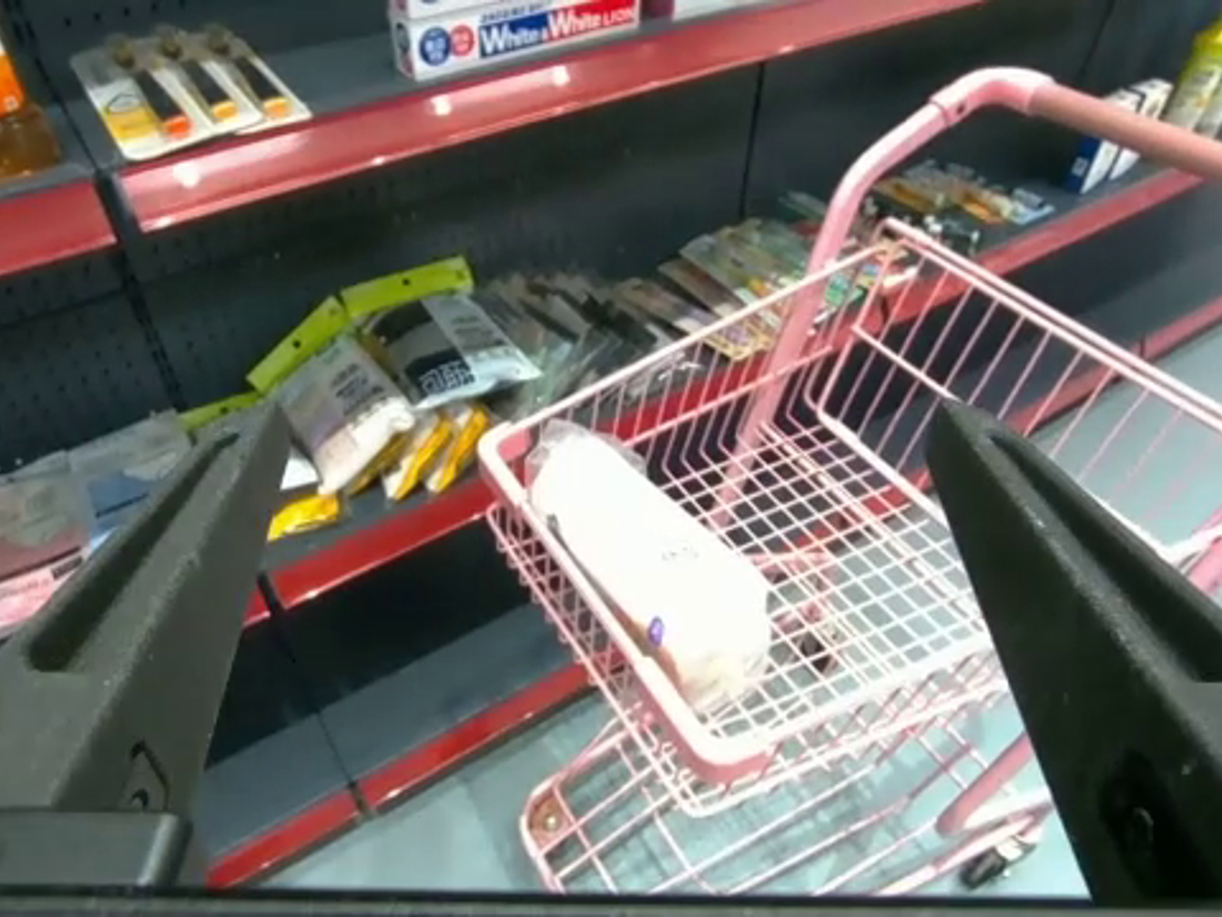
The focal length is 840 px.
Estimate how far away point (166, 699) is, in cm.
9.1
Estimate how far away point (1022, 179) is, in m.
1.33
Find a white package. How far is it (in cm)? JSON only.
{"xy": [688, 594], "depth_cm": 49.9}
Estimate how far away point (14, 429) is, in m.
0.92
